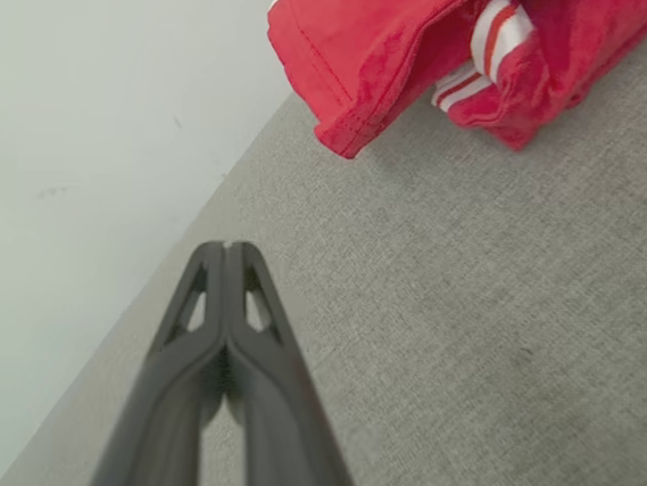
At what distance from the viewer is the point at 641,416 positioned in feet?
0.518

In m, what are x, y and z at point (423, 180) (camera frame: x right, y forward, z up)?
(0.042, 0.254, 0.028)

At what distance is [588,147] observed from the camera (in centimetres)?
20.1

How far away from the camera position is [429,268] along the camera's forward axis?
227 mm

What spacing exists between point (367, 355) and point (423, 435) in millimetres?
40

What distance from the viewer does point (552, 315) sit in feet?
0.606

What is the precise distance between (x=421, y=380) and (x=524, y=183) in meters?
0.079

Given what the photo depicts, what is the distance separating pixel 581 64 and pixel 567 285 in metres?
0.066

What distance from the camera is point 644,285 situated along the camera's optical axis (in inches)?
6.70

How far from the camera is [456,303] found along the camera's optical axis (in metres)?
0.211

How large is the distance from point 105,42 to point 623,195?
38.6 centimetres

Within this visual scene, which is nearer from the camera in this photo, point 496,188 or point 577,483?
point 577,483

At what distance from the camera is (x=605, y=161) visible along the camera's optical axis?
0.637ft

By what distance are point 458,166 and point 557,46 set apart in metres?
0.072

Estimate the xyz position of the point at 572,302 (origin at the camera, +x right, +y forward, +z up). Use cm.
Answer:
(7.2, 18.2, -1.7)

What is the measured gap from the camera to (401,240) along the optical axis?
0.246m

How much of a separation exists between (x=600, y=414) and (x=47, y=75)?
0.430m

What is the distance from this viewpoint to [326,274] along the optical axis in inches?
10.62

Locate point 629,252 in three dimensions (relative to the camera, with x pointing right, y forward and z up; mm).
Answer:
(86, 177, -2)
